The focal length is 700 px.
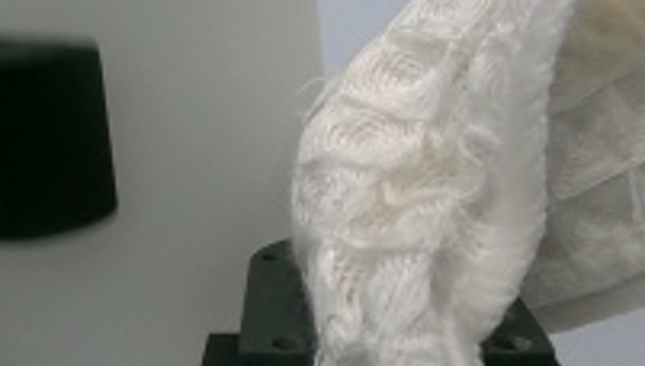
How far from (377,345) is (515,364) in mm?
19

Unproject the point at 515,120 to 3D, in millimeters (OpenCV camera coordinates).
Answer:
(22, -7, 81)

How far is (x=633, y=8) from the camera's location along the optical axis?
102mm

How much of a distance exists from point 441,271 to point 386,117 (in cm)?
2.3

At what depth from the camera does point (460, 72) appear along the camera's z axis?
0.09m

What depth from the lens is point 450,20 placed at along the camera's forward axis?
9.5cm

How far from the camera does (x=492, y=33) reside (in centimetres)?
8.6

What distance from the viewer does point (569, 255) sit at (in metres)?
0.13

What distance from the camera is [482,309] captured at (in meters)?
0.08

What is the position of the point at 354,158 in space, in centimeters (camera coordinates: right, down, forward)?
(0.4, -0.3, 8.9)

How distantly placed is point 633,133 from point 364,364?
0.07 m

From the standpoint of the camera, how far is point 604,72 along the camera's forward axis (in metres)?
0.11

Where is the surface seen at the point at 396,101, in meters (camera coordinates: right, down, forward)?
(0.010, -0.010, 0.093)

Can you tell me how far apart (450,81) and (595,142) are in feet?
0.14

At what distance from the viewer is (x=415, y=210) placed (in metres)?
0.08

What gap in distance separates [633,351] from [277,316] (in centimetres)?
15.5

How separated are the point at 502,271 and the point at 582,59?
1.78 inches

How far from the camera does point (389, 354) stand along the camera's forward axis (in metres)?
0.07
